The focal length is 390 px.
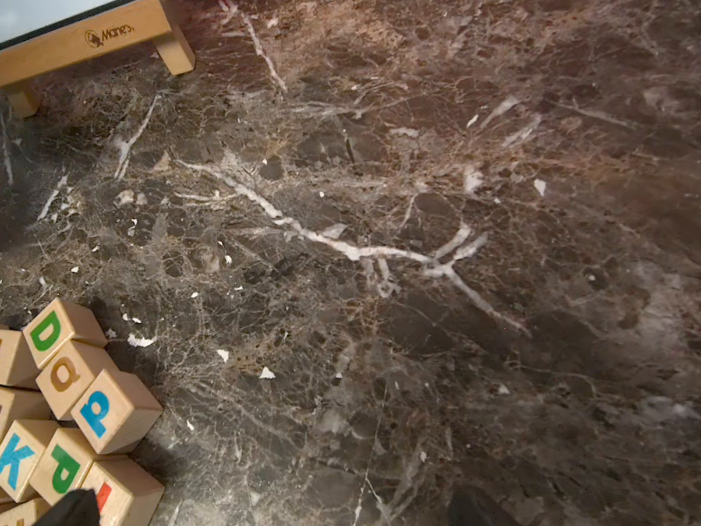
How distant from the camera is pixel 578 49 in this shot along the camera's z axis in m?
0.248

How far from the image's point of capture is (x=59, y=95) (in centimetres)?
30.5

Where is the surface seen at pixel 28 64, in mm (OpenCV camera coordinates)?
(-231, -134, 246)

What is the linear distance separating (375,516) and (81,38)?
1.051 ft

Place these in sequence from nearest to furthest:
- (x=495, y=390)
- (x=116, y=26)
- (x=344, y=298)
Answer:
(x=495, y=390) → (x=344, y=298) → (x=116, y=26)

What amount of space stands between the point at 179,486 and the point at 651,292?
237mm

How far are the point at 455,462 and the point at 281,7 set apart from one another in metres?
0.299

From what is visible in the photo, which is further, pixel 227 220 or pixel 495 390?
pixel 227 220

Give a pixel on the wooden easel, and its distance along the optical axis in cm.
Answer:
(64, 48), 24.2 cm

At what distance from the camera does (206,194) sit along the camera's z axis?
0.816 ft

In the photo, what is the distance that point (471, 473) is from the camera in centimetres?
18.2

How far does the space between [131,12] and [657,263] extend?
1.017ft

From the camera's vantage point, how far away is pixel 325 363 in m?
0.204

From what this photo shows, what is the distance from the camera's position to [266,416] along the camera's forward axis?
19.7cm

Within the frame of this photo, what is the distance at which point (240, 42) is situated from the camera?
29.0 cm

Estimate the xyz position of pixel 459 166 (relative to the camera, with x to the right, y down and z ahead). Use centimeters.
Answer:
(5.5, -4.8, 23.3)

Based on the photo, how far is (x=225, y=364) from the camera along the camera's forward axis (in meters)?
0.208

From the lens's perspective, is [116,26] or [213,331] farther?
[116,26]
